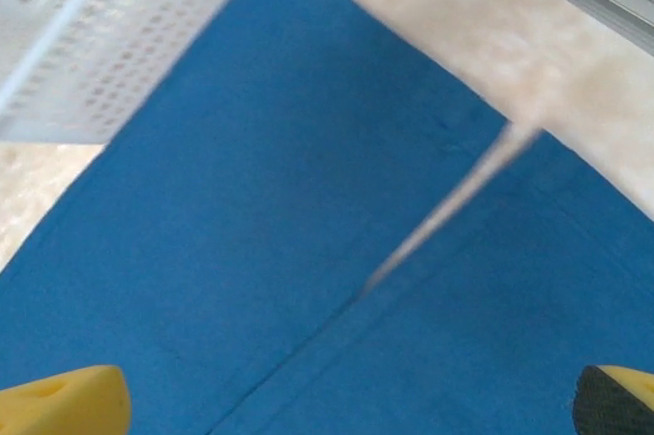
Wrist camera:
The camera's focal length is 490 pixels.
Say the move that gets the fingers lined up with the basket at pixel (x=90, y=13). In metres, please.

left by 0.146m, up by 0.051m

Q: how far are the fingertips from the cloth at pixel (x=327, y=274), in metres?

0.183m

How far into the scene is the basket at pixel (x=90, y=13), counting from the camera, in metres?

0.273m

